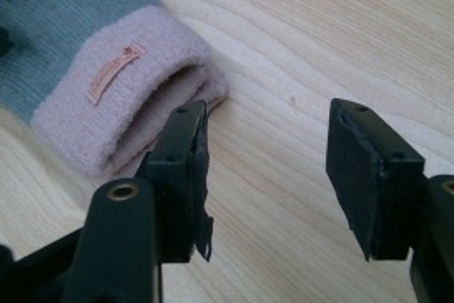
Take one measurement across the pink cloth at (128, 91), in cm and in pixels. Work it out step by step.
Real span ≈ 7.9 cm
Edge pixels: (58, 151), (195, 35)
Span in the image = √((195 - 58)² + (151 - 35)²) = 180 px
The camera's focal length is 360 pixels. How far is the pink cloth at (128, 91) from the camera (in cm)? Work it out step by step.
Depth = focal length × real span / span in the image = 360 × 7.9 / 180 = 15.8 cm
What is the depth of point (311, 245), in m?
0.159
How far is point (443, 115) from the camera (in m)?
0.177
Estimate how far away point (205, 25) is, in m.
0.213
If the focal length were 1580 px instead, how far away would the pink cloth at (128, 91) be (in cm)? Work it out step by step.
Depth = focal length × real span / span in the image = 1580 × 7.9 / 180 = 69.3 cm
